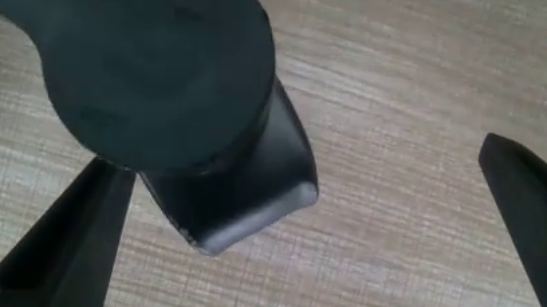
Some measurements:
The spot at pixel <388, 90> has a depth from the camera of 0.19 metres.
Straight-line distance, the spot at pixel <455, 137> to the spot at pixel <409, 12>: 0.06 metres.
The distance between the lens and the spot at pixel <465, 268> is 0.19 metres.
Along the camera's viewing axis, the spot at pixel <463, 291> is 0.19 metres out.
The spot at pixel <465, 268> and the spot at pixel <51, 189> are 0.18 metres apart.
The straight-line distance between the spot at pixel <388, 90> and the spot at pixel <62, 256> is 0.15 metres.
